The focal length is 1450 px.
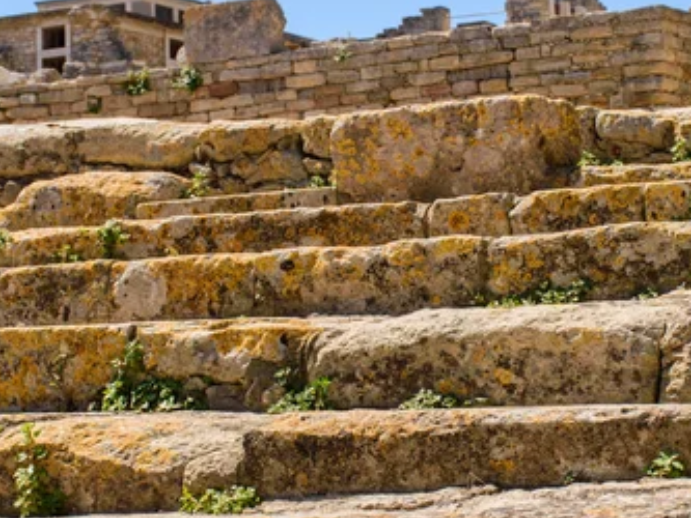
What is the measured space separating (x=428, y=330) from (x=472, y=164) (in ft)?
5.73

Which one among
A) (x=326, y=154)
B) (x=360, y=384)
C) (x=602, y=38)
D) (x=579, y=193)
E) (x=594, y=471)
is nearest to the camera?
(x=594, y=471)

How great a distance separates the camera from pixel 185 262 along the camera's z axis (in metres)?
5.49

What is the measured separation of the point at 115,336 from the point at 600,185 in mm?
2087

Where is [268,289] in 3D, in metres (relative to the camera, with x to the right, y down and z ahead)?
(-0.28, 0.11, 5.31)

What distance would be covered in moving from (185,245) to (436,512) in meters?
2.62

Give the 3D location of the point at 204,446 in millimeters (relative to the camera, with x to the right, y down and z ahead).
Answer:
(-414, 552, 4282)

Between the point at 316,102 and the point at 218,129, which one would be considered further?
the point at 316,102

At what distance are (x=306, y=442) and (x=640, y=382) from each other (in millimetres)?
978

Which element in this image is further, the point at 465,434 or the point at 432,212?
the point at 432,212

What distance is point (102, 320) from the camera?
5.58 m

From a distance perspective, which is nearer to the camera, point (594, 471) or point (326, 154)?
point (594, 471)

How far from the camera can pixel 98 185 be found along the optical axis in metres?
7.11

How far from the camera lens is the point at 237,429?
431 centimetres

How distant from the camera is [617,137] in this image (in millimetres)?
6714

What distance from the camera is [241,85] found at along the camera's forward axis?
15319mm

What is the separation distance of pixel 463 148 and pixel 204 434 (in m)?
2.24

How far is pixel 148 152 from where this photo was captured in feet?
24.9

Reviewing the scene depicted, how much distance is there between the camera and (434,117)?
6208 millimetres

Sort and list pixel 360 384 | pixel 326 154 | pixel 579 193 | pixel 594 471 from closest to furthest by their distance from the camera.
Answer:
pixel 594 471, pixel 360 384, pixel 579 193, pixel 326 154

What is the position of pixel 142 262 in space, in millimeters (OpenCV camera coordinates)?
(-780, 13, 5636)

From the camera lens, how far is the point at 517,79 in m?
14.0

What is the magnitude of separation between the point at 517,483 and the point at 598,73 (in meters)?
10.2
